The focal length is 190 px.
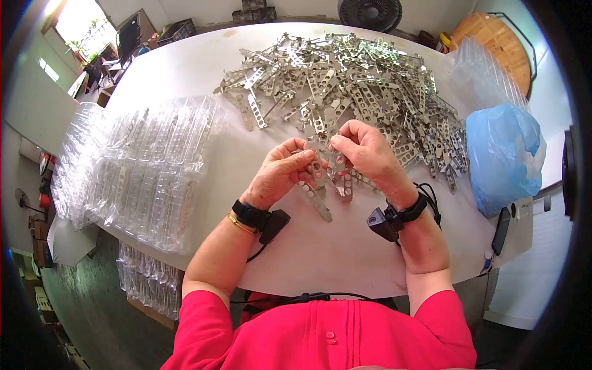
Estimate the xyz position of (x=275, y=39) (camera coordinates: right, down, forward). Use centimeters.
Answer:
(-4.6, -45.5, 52.8)

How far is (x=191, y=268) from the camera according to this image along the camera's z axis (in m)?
0.283

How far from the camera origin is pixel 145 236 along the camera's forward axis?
310mm

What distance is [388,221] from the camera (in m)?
0.250

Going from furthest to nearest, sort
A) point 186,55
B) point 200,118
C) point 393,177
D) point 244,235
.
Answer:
point 186,55 > point 200,118 > point 244,235 > point 393,177

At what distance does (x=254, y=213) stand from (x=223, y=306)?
0.598 feet

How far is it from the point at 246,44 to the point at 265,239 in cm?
61.3

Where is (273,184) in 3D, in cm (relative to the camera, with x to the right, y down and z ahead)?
(-2.5, 1.9, 31.9)

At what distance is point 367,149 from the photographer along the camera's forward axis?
0.251 metres

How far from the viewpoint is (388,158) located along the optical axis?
236mm

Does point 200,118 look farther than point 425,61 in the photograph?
No

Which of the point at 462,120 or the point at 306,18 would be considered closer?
the point at 462,120

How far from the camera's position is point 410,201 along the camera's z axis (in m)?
0.236

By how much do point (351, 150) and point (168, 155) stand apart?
0.372 metres

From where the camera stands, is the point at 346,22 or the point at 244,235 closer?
the point at 244,235

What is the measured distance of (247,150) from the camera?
0.419 metres

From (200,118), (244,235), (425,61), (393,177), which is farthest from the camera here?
(425,61)

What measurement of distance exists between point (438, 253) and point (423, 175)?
20.1 cm

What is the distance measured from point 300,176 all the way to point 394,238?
8.17 inches

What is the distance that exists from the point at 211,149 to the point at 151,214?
0.210 metres

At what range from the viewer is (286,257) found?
1.133 feet

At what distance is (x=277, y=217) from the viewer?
33.3 cm

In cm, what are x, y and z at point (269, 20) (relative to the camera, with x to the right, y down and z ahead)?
(-21.2, -167.3, 156.2)
